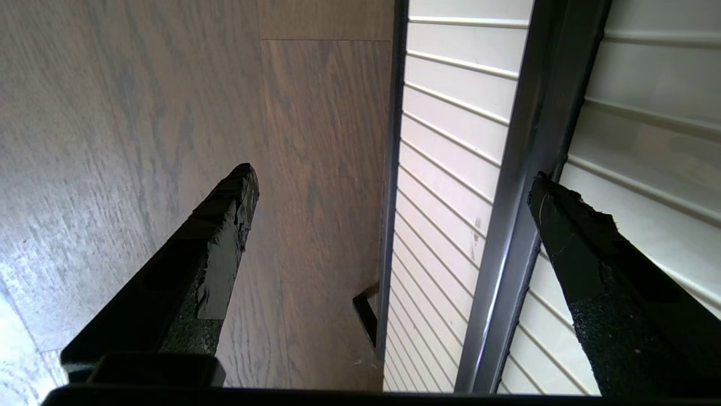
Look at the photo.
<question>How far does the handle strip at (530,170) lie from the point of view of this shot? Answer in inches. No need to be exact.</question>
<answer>Roughly 6 in</answer>
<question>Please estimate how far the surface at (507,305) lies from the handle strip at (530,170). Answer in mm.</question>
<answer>Roughly 67 mm</answer>
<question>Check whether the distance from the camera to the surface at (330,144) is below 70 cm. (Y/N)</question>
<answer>Y</answer>
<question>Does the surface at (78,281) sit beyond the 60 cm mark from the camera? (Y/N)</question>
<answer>N</answer>
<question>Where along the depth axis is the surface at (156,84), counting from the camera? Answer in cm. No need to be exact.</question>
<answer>Roughly 33 cm</answer>
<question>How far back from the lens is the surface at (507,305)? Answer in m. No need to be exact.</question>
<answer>Roughly 0.17 m</answer>
